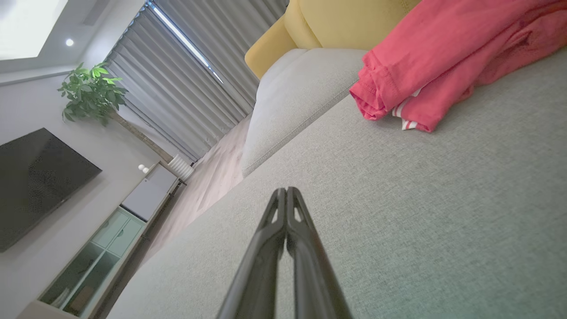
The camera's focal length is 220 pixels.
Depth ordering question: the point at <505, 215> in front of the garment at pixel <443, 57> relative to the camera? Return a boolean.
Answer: true
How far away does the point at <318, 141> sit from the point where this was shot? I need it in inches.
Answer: approximately 13.4 inches
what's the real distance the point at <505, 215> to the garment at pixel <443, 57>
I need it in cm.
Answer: approximately 14.8 centimeters
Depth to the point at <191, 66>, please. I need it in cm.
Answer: approximately 325.2 centimeters
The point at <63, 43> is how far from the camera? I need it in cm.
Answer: approximately 259.2 centimeters
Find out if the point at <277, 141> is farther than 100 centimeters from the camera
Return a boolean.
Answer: false
